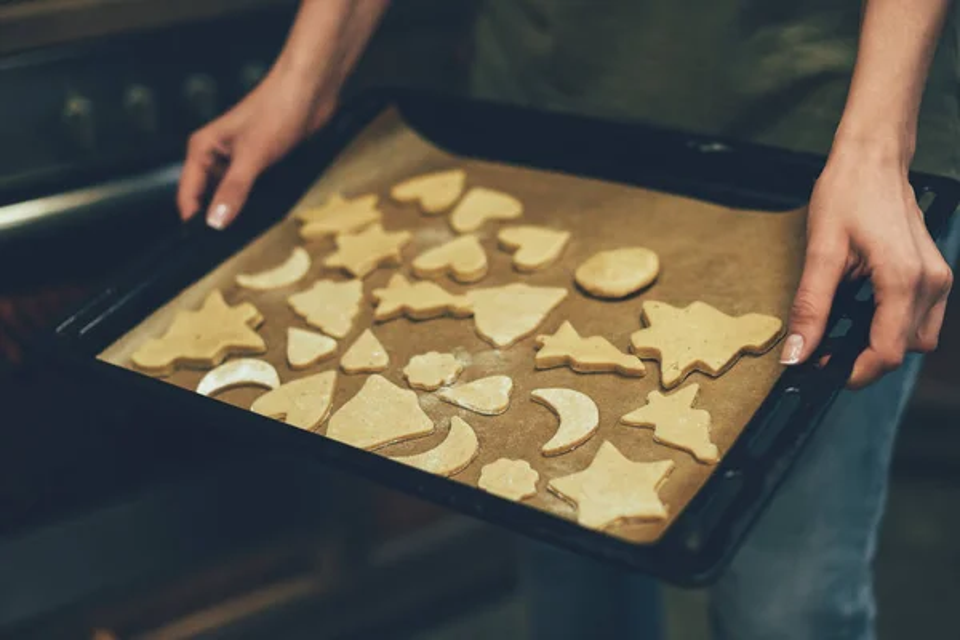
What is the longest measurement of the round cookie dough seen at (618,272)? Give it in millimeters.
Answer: 57 mm
